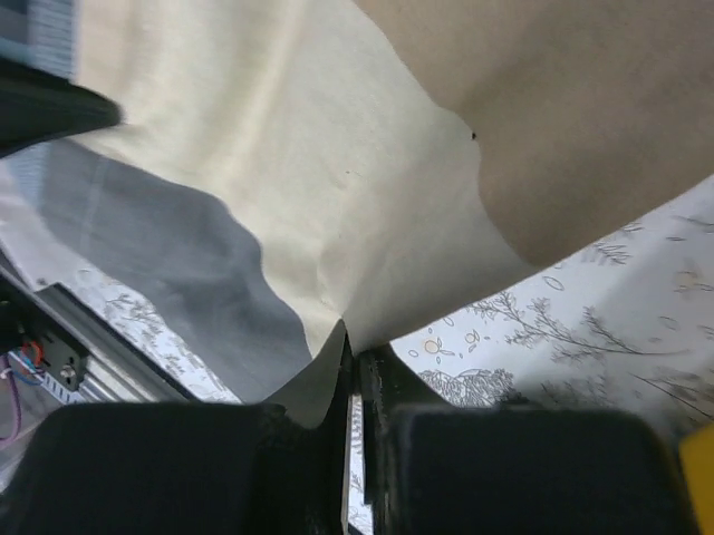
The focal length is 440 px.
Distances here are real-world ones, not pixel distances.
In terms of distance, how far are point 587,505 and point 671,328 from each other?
0.752 feet

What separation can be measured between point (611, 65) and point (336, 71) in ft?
0.35

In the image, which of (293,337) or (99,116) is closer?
(99,116)

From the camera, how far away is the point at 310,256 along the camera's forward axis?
0.613ft

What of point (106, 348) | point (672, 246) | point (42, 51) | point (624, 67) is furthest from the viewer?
point (106, 348)

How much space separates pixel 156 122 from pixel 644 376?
262mm

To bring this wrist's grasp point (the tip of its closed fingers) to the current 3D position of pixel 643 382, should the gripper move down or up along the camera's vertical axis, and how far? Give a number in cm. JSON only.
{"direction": "down", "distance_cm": 4.0}

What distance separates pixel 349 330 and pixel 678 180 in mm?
159

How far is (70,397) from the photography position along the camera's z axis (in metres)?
0.49

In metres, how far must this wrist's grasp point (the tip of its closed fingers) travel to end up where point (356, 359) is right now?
0.04

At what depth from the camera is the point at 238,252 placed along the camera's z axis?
20.4 centimetres

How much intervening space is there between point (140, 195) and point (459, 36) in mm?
155

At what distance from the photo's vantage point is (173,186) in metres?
0.20

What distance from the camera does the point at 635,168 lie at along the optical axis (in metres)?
0.18

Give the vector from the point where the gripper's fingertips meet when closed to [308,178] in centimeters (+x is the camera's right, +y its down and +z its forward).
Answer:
(-2.1, -5.8, 3.3)

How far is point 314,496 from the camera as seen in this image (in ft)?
0.17

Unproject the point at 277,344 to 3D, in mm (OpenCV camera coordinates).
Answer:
(-39, 34, 205)

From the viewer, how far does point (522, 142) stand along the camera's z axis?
182 millimetres

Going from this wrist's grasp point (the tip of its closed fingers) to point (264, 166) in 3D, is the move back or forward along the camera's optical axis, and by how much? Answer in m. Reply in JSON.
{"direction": "forward", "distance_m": 0.037}

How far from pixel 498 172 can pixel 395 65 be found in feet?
0.20

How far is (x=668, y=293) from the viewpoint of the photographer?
20.8 cm

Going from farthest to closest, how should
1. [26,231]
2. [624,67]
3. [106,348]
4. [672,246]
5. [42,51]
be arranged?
1. [106,348]
2. [26,231]
3. [672,246]
4. [624,67]
5. [42,51]

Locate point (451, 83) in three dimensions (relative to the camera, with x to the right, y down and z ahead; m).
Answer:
(0.038, -0.080, 0.183)

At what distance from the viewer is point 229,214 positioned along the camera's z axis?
19.8cm

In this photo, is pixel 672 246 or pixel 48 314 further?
pixel 48 314

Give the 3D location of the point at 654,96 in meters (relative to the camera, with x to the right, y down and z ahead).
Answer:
(0.114, -0.069, 0.168)

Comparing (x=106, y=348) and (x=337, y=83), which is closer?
(x=337, y=83)
